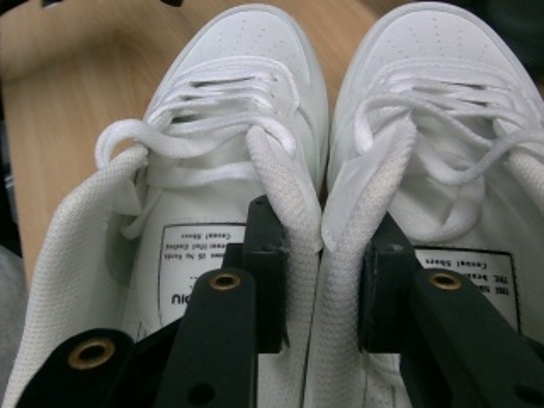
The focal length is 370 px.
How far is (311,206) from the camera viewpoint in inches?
3.74

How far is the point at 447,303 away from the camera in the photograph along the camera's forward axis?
0.211 ft

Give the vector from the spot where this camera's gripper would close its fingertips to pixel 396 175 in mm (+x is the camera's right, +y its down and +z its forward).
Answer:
(19, -13, -20)

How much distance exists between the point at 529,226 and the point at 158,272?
11.8cm

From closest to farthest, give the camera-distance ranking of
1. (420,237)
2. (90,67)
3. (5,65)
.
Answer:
1. (420,237)
2. (90,67)
3. (5,65)

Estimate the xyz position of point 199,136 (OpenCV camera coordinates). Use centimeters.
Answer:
(-2.6, -2.4, 13.5)

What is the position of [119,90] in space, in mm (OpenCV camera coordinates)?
(-134, -99, 328)

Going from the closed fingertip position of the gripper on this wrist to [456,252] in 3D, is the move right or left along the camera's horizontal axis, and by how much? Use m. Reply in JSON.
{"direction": "right", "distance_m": 0.047}

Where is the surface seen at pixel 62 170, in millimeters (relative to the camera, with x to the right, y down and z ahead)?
(-167, -26, 298)

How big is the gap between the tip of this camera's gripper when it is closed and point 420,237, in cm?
3.7

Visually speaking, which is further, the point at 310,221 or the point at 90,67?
the point at 90,67

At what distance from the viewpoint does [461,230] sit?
119 mm

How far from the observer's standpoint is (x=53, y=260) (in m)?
0.085

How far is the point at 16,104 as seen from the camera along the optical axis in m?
0.355

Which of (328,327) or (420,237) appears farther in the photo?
(420,237)

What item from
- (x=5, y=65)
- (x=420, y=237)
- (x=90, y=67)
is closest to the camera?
(x=420, y=237)

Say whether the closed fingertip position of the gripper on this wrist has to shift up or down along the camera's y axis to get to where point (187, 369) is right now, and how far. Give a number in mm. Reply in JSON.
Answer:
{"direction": "down", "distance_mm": 16}

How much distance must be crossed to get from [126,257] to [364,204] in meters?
0.090

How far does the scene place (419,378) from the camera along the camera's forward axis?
0.227ft

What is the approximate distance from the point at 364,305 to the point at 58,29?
1.492 ft

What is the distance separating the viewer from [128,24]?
0.374 metres

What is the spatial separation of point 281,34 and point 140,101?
16.8 cm

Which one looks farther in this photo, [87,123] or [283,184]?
[87,123]

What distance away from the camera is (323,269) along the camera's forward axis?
9.1cm

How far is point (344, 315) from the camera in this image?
0.084m

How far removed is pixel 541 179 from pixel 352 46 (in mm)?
229
